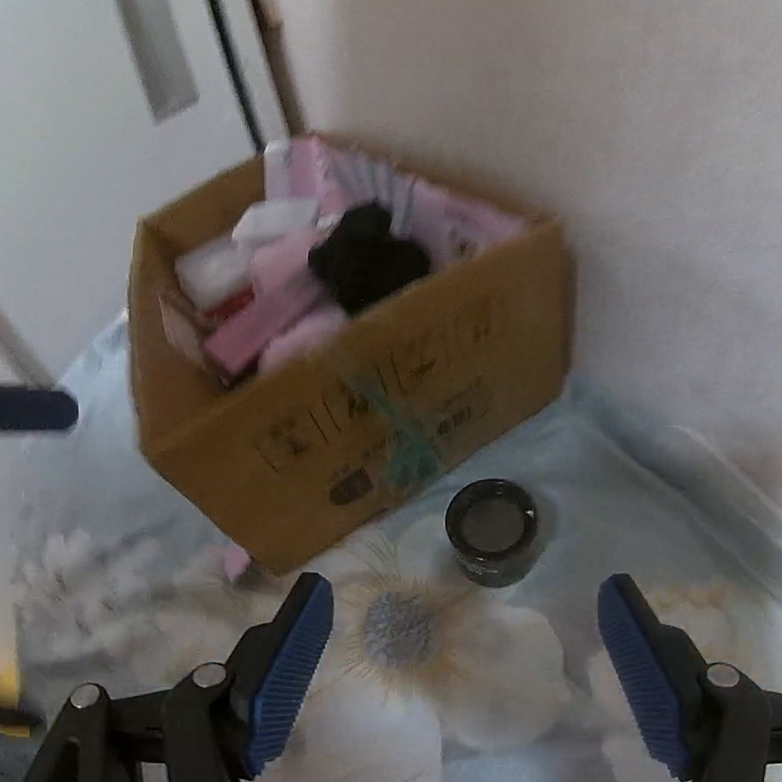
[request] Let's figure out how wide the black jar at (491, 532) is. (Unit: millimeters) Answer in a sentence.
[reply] For the black jar at (491, 532), the width is 35 millimeters.
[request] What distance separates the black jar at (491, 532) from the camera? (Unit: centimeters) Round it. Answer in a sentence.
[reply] The camera is separated from the black jar at (491, 532) by 18 centimeters.
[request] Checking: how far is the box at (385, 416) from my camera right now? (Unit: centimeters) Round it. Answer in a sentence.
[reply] Relative to the camera, the box at (385, 416) sits at a depth of 16 centimeters.
